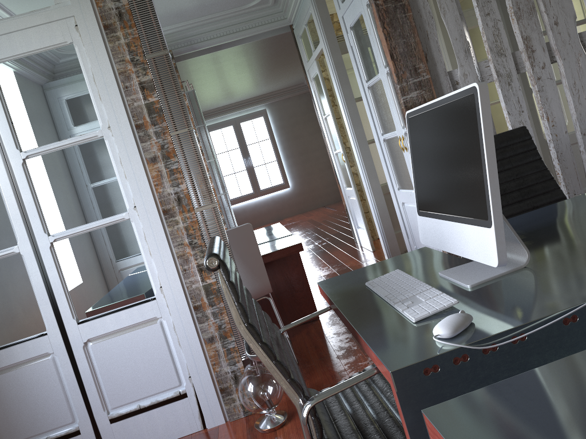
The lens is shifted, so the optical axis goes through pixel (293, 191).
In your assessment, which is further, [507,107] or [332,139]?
[332,139]

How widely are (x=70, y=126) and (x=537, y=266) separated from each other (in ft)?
7.16

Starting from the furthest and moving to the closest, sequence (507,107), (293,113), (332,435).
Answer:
(293,113), (507,107), (332,435)

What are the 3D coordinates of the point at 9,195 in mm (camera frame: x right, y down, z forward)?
(-1385, 20, 2475)

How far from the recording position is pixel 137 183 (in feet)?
8.31

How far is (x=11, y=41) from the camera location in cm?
246

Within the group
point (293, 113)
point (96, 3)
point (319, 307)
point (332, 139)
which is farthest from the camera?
point (293, 113)

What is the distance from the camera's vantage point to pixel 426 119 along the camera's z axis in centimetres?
143

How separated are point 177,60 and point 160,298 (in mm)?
4262

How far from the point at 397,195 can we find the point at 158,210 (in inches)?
84.3

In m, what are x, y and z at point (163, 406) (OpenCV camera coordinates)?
(-0.66, 1.10, 2.57)

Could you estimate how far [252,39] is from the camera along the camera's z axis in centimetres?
627

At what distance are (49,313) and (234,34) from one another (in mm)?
4215

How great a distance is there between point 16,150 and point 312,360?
2.00 metres

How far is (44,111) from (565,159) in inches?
106

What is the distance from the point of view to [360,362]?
2835 mm

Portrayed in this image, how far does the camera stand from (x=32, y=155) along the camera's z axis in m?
2.49

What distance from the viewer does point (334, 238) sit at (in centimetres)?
721

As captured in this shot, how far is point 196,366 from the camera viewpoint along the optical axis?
8.45 ft

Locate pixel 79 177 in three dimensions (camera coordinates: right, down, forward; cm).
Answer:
(-107, -7, 253)

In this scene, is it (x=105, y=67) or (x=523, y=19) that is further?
(x=523, y=19)

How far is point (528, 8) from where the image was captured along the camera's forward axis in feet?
8.81
